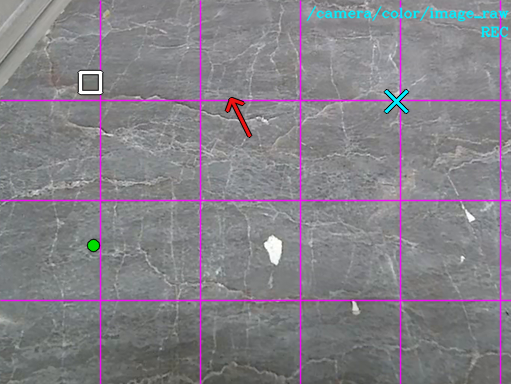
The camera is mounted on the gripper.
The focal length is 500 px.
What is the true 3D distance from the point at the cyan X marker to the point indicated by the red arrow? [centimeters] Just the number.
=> 7.2
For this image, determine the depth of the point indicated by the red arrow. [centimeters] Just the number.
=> 22.2
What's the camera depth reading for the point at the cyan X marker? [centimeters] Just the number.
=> 21.1
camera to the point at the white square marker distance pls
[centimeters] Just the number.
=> 23.7
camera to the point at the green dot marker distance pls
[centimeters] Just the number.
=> 18.9
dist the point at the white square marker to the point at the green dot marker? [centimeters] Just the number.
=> 8.4
